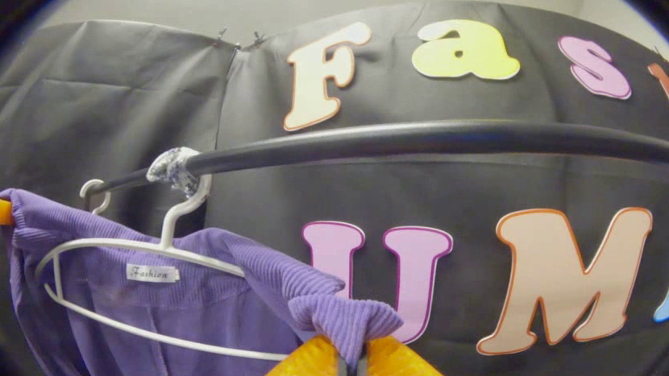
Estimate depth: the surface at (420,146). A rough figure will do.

about 0.12 m

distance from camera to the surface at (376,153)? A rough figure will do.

about 0.13 m

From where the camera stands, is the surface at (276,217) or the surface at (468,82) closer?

the surface at (468,82)

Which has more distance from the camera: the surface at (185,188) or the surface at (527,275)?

the surface at (527,275)

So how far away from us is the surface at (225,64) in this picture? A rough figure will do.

about 0.79 m

